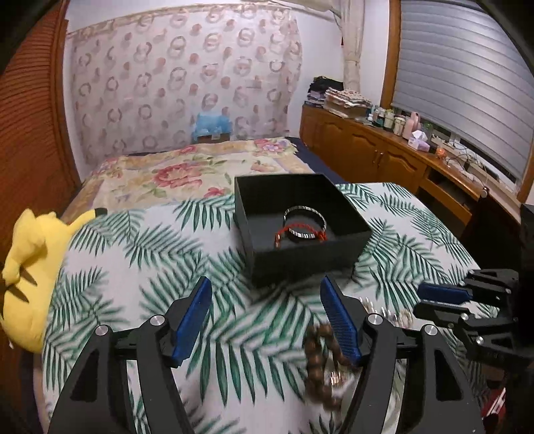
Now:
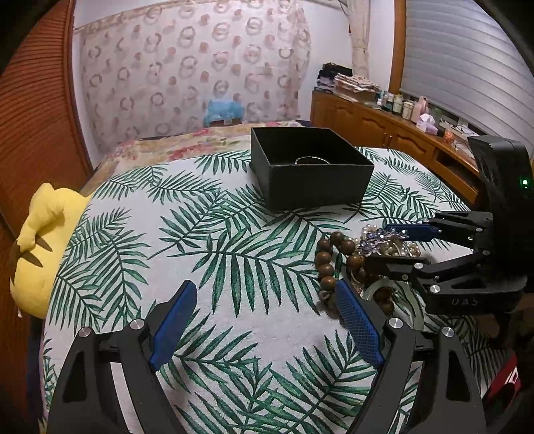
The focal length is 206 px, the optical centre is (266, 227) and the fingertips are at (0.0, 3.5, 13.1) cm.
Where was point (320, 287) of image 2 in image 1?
[307, 377]
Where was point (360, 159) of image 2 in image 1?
[356, 221]
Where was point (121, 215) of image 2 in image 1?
[99, 278]
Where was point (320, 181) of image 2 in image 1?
[310, 254]
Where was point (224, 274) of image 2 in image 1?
[209, 365]
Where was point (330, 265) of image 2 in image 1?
[318, 356]
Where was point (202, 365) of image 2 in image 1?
out of view
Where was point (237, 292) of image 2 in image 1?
[224, 384]
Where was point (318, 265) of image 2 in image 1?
[306, 354]
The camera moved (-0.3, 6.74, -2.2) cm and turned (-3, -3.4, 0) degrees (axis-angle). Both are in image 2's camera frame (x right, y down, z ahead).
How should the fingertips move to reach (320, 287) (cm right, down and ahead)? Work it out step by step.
Match in image 1: (307, 377)
Lens distortion: too large to triangulate
Depth by eye ≈ 15.6 cm
Right of the camera ≈ 4.3 cm
Down from the camera ≈ 4.8 cm
Offset = (right, down, depth) - fingertips = (4.3, 4.8, 15.6) - (0.0, 3.5, 13.1) = (4.3, 1.3, 2.5) cm
Is that point where the fingertips would close? no
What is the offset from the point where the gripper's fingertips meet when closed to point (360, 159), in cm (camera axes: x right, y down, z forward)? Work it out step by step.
Match in image 1: (356, 221)
Lens distortion: too large to triangulate
Depth by eye ≈ 23.1 cm
Right of the camera ≈ 11.9 cm
Down from the camera ≈ -8.6 cm
Offset = (right, down, depth) - fingertips = (11.9, -8.6, 23.1) - (0.0, 3.5, 13.1) = (11.9, -12.1, 10.0) cm
Is that point where the fingertips would close? no
